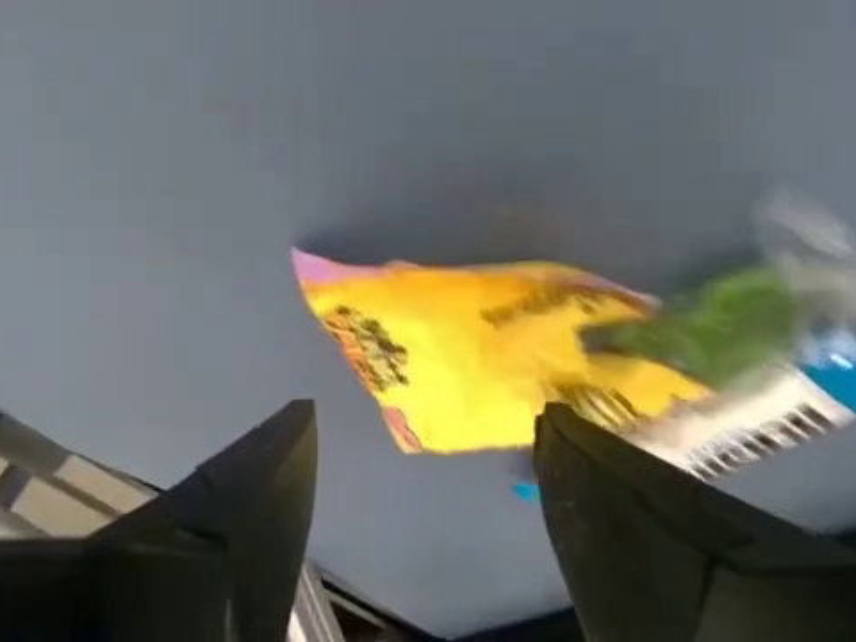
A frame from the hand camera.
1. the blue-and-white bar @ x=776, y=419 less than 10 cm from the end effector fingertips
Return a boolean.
True
